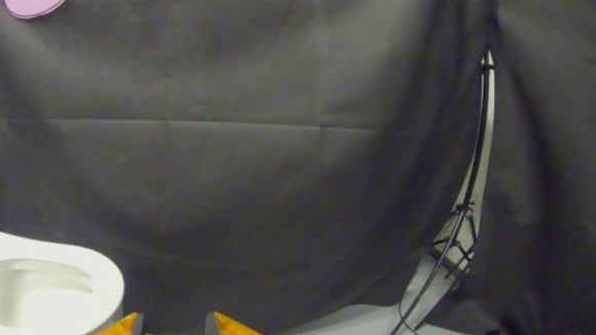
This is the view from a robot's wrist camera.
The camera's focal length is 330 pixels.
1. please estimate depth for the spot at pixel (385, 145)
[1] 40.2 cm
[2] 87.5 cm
[2]
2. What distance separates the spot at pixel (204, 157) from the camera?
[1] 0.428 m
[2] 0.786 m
[2]
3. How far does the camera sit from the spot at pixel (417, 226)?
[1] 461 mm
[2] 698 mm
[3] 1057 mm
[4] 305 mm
[3]
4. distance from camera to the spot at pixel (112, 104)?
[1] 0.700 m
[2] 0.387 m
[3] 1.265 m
[1]
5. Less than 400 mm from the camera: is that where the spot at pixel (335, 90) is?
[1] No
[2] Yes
[1]
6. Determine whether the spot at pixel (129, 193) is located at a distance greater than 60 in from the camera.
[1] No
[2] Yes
[1]
